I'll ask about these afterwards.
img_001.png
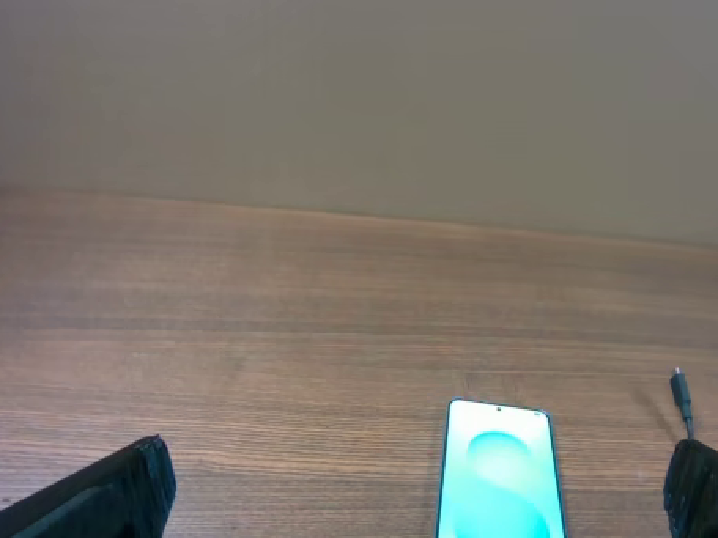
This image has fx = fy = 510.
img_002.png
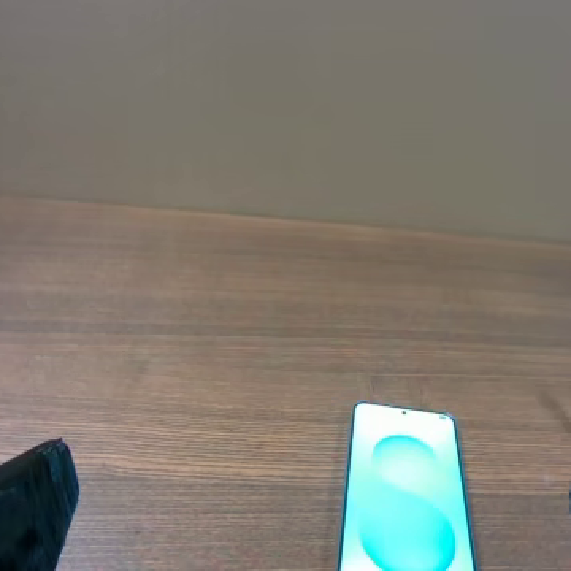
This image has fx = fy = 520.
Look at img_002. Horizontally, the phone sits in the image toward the right.
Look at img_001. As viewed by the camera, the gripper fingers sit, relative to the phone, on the left.
